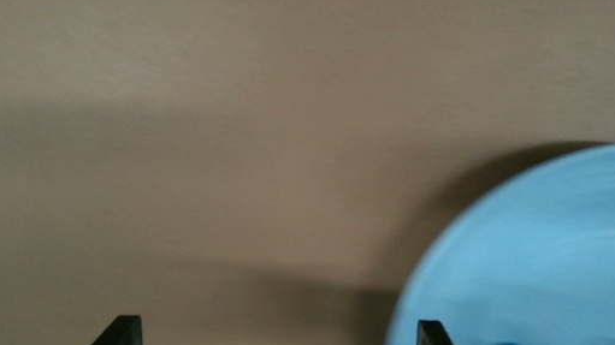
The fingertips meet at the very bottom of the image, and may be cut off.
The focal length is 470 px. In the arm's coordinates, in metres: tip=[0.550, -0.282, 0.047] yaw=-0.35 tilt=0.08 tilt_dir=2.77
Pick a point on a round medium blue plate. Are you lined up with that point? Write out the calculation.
Round medium blue plate: pixel (566, 267)
Spot straight below the gripper: (296, 289)
Gap right in the image ≈ 0.116 m
Gap up in the image ≈ 0.014 m
Image right, in the arm's axes = (cos(yaw), sin(yaw)) = (cos(-0.35), sin(-0.35)) = (0.939, -0.343)
Image up, in the arm's axes = (-sin(yaw), cos(yaw)) = (0.343, 0.939)
Move = gap right × image right + gap up × image up = 0.116 × (0.939, -0.343) + 0.014 × (0.343, 0.939) = (0.114, -0.027) m
Goal = tip + move = (0.550, -0.282) + (0.114, -0.027) = (0.664, -0.309) m
Distance to move = √(0.114² + (-0.027)²) = 0.117 m
Lined up (within 0.02 m)? 0.117 ≥ 0.02, so no
